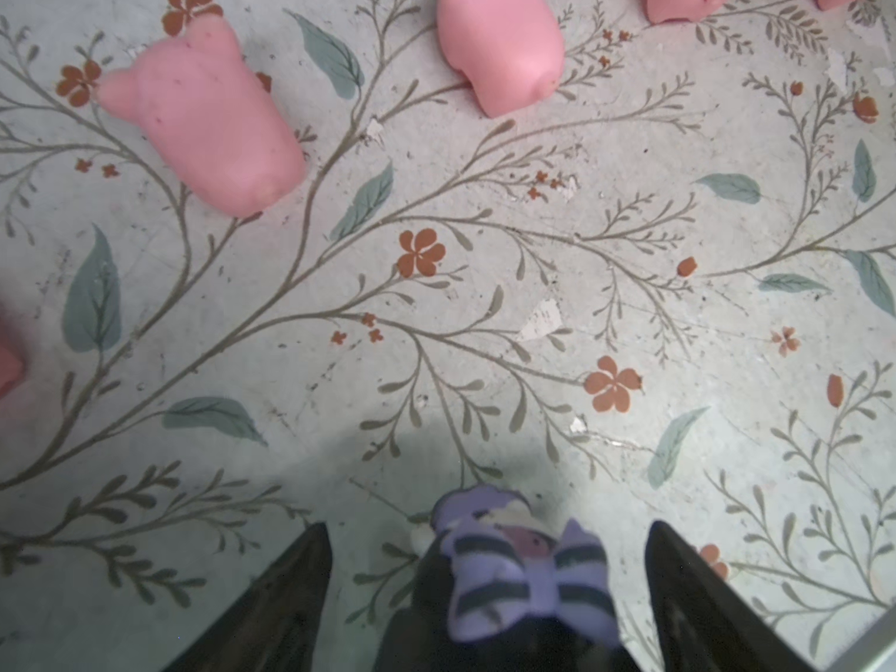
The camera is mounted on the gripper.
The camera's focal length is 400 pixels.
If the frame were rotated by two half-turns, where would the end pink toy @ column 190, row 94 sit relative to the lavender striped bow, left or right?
left
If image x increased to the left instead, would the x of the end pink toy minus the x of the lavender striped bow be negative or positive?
positive
